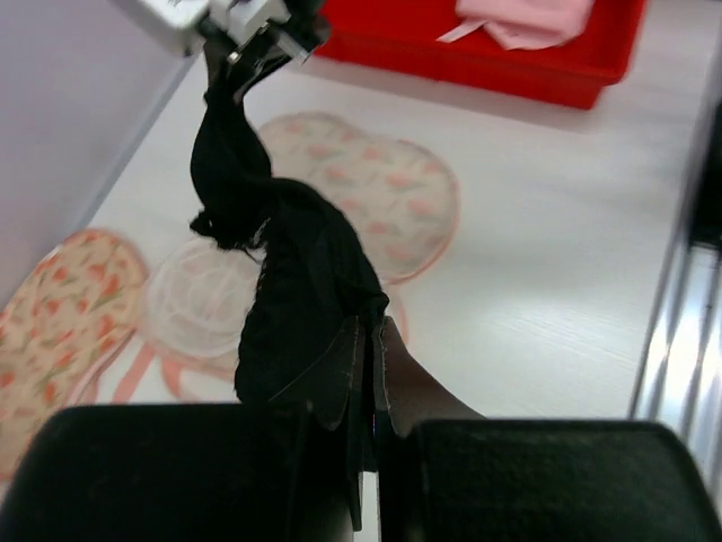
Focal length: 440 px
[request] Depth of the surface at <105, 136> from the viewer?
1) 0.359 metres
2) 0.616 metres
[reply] 2
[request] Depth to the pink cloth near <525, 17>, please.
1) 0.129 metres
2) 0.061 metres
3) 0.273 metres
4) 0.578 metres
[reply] 4
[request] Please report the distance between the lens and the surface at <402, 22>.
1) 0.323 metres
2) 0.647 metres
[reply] 2
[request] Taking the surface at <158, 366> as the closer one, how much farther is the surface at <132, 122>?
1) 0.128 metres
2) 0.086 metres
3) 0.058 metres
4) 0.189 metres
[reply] 1
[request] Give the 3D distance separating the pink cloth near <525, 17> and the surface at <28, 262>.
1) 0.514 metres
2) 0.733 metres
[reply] 2
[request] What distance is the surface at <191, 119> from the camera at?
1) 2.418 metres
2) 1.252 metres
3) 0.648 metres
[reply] 3
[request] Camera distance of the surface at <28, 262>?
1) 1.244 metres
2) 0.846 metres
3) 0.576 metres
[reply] 3
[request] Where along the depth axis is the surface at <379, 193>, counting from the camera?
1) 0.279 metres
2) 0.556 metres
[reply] 2
